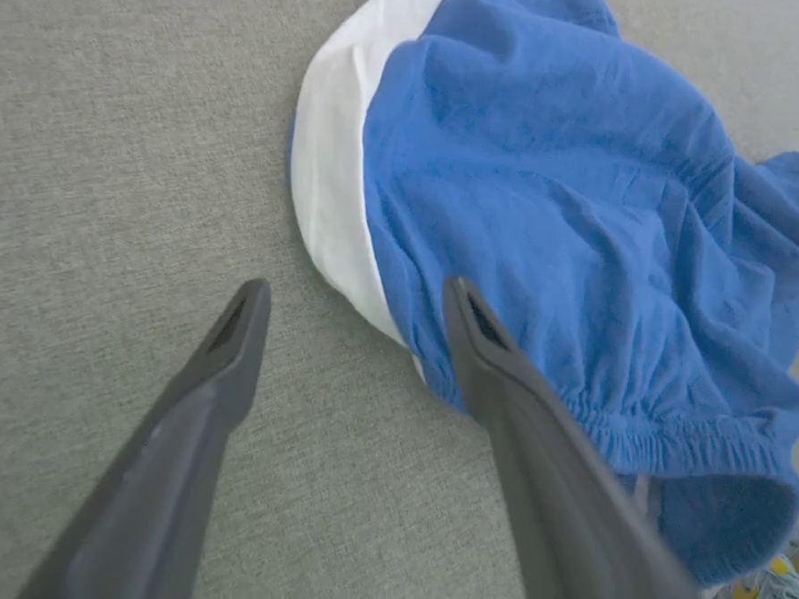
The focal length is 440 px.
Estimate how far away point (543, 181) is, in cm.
18.2
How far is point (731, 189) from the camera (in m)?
0.207
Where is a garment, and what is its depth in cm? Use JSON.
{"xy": [517, 162], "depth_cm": 18.3}
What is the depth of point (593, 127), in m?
0.186
